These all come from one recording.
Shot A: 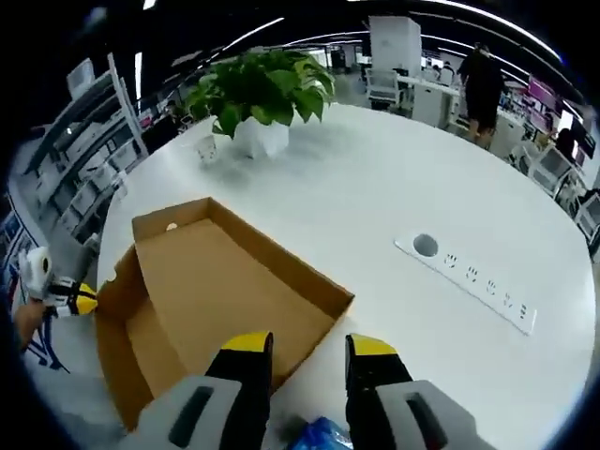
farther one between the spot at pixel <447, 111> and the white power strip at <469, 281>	spot at pixel <447, 111>
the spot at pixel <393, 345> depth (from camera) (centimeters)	18.5
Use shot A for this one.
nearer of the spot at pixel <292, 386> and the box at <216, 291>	spot at pixel <292, 386>
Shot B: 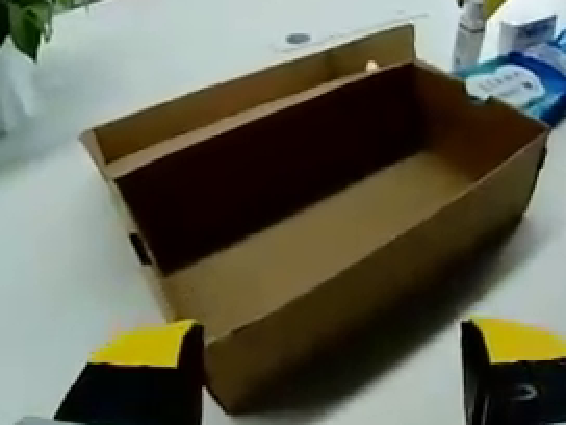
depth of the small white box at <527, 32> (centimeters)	50.4
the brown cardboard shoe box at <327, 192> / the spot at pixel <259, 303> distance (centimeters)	12.7
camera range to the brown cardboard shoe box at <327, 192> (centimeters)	39.5
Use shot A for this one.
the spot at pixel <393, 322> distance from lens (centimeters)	20.3
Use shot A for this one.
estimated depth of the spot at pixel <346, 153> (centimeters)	45.2
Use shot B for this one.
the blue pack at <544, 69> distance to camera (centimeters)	45.5
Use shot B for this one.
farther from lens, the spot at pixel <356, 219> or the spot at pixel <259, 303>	spot at pixel <356, 219>
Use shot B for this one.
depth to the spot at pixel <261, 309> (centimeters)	31.6
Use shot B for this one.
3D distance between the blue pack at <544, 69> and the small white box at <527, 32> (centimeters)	8.9
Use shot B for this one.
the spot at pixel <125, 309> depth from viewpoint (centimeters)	32.8
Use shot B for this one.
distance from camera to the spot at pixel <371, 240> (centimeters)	35.0
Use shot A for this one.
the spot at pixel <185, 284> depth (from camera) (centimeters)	19.7
